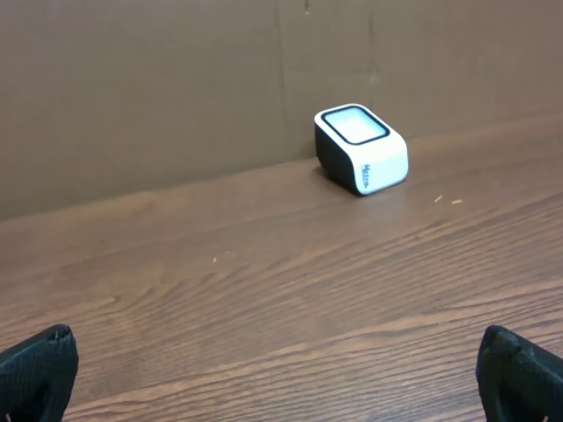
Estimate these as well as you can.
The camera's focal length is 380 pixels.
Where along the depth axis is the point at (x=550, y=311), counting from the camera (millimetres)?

311 millimetres

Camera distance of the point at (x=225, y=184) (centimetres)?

59 centimetres

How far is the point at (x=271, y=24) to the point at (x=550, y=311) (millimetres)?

473 millimetres

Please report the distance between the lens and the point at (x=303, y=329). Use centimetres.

32 centimetres

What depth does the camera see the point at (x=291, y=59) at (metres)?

0.57 metres

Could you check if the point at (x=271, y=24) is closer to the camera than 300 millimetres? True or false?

false

